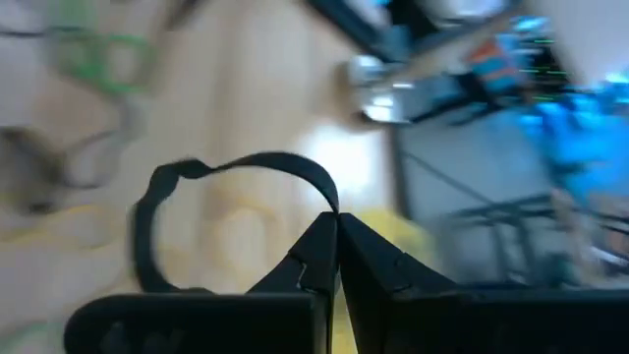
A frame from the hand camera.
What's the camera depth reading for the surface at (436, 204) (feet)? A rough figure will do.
9 feet.
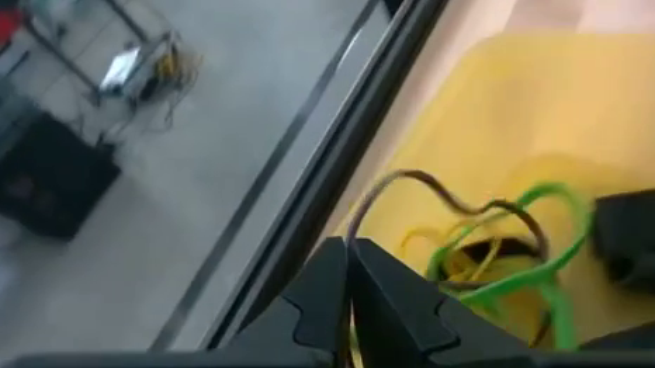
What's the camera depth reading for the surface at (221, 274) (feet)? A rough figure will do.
5 feet.
